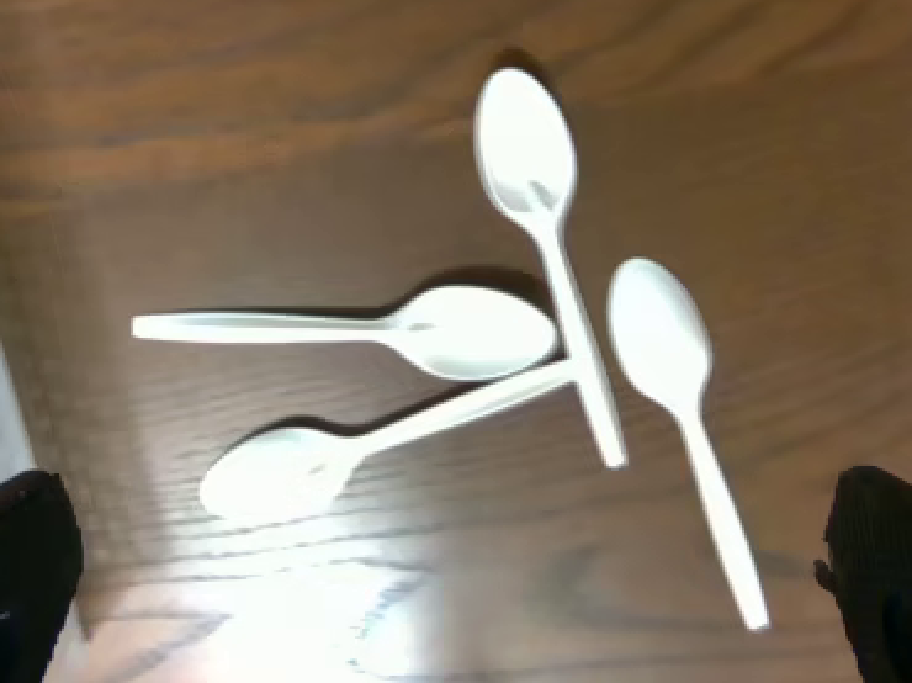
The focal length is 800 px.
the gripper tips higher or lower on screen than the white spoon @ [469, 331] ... lower
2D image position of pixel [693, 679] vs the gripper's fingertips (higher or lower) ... lower
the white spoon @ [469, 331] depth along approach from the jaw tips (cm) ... 20.9
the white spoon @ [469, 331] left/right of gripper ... right
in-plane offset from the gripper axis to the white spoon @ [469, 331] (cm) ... right 1.2, then down 9.7
